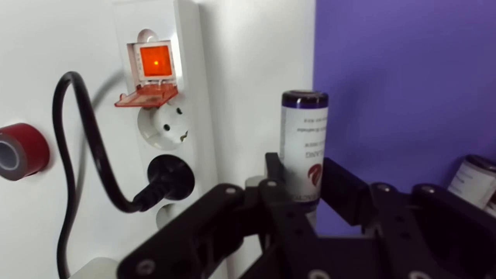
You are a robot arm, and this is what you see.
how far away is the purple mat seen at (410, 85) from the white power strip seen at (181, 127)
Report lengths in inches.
Roughly 6.8 in.
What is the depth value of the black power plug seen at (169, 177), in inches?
Roughly 8.4 in.
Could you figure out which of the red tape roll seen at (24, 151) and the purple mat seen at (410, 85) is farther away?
The red tape roll.
